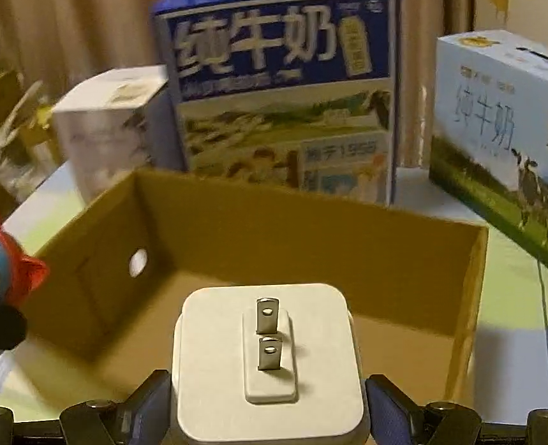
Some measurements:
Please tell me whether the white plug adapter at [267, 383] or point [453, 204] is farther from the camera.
Point [453, 204]
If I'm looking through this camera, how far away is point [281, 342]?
Approx. 125 millimetres
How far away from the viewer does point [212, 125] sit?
Approx. 452 millimetres
